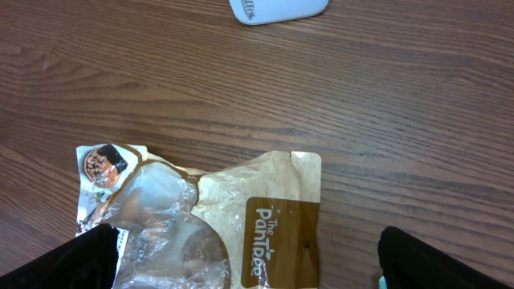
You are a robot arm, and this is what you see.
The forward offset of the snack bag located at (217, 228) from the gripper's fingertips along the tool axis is 89 mm.
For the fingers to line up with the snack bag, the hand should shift 31 mm to the left.
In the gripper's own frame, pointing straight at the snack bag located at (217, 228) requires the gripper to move down.
